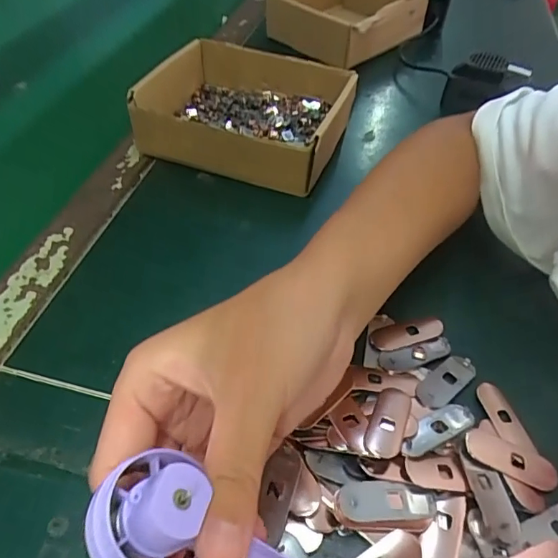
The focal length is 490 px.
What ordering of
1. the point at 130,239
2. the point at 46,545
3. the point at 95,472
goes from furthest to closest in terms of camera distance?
1. the point at 130,239
2. the point at 46,545
3. the point at 95,472

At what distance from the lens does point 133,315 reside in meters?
0.319

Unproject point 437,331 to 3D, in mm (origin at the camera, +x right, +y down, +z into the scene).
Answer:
(103, 34, 319)

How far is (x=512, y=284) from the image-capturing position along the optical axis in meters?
0.348

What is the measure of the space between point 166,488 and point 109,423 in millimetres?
45

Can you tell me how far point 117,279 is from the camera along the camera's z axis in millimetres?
345

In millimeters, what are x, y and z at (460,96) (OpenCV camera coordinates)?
(189, -191, 513)

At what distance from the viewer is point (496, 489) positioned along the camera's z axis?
0.248 meters

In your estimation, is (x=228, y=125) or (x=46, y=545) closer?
(x=46, y=545)

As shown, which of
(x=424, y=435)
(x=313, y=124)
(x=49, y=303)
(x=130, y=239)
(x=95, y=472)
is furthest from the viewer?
(x=313, y=124)

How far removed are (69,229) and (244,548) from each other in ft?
0.962

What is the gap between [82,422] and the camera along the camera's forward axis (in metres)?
0.271

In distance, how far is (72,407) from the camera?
0.277m

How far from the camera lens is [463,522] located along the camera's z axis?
0.785ft

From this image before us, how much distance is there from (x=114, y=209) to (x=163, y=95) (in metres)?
0.125

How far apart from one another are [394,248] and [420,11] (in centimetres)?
51.5

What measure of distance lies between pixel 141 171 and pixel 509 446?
34.6 cm

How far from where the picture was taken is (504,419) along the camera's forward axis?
280 millimetres

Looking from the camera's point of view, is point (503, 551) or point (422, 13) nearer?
point (503, 551)

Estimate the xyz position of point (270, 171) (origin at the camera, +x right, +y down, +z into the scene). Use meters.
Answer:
(-0.007, -0.086, 0.393)

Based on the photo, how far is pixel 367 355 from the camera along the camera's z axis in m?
0.305

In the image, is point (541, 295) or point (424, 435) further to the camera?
point (541, 295)

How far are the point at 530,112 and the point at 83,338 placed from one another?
31.2 centimetres
